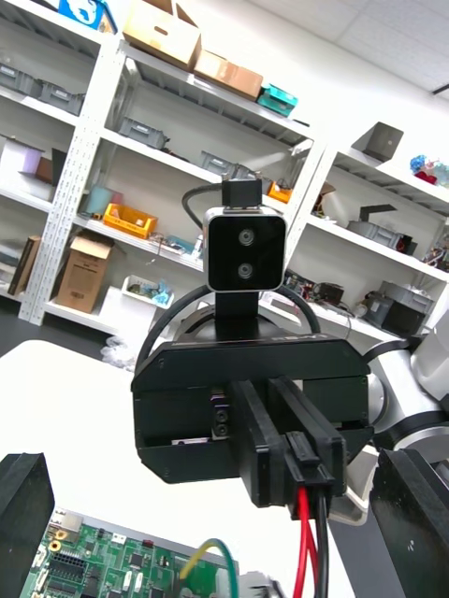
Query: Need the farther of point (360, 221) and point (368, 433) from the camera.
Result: Point (360, 221)
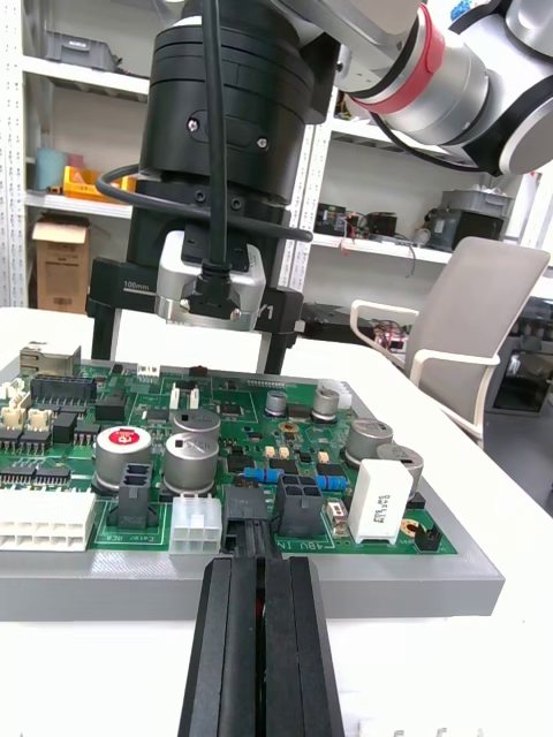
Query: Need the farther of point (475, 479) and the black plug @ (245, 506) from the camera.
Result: Point (475, 479)
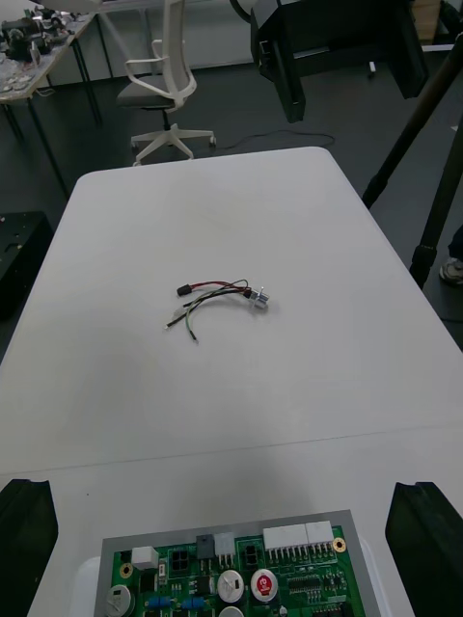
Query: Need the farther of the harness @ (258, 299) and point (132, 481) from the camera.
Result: The harness @ (258, 299)
